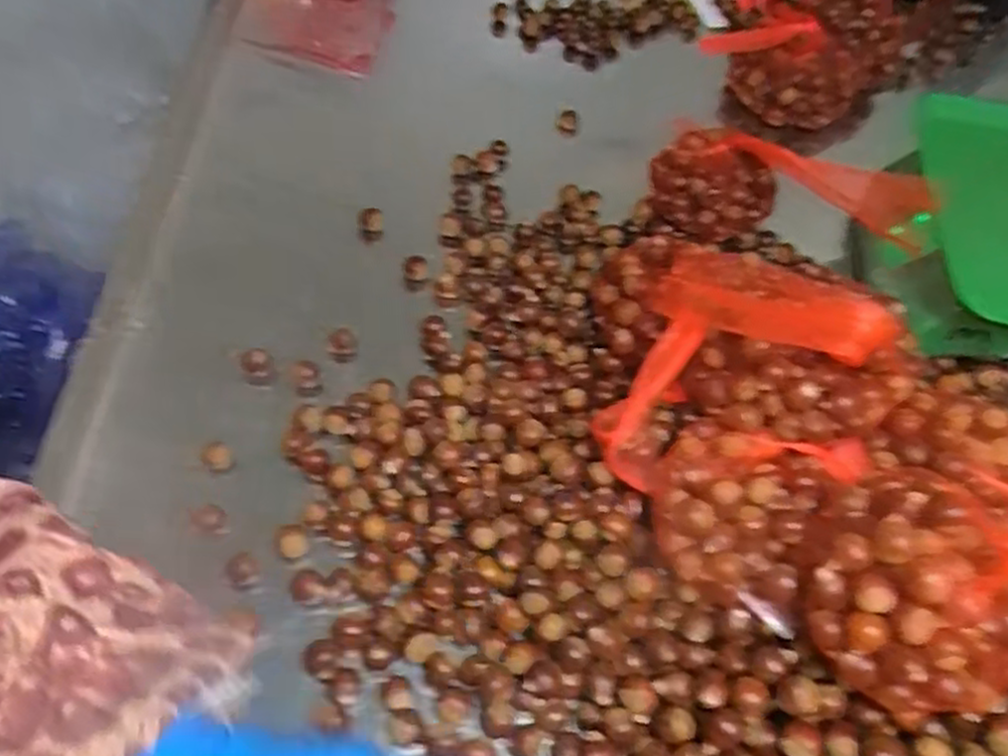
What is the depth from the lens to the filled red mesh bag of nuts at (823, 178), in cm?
72.9
